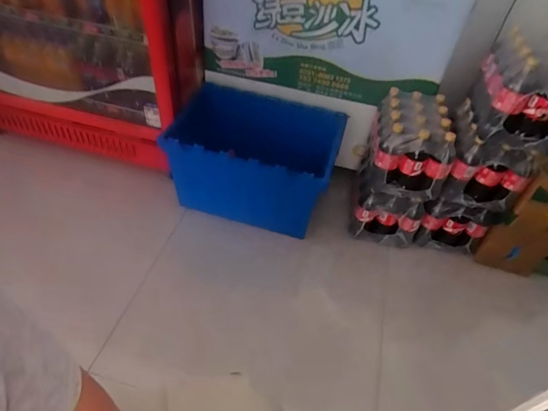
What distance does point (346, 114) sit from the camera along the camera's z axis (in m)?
1.518

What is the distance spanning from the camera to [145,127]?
1.442m

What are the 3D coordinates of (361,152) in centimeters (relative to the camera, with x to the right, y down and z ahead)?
(36.4, -22.2, 160.2)

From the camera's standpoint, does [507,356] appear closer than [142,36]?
No

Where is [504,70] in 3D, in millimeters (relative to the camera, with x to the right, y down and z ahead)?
(677, -397, 1130)

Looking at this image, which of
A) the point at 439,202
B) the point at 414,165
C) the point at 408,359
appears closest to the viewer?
the point at 414,165

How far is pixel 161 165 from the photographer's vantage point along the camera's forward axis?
1525 mm

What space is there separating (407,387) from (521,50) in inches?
47.38

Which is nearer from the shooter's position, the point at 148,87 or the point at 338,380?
the point at 148,87

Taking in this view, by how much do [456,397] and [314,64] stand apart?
128.1 centimetres

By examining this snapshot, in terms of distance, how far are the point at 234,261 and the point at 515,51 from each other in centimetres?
123.5

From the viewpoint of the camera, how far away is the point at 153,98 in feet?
4.491

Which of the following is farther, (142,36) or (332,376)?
(332,376)

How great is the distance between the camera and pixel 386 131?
4.095 ft

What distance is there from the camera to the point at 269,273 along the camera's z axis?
1.659 m

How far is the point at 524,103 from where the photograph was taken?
3.470ft

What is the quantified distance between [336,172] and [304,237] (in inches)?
16.19

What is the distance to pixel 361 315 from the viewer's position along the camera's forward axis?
5.185 feet

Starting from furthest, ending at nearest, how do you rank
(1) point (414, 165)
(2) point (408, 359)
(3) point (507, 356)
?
(3) point (507, 356), (2) point (408, 359), (1) point (414, 165)

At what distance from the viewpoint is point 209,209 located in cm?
151.2

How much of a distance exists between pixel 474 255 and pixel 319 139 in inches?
29.20

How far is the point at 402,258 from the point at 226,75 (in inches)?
39.57

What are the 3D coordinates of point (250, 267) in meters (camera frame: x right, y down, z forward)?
(-0.101, 0.265, 1.659)
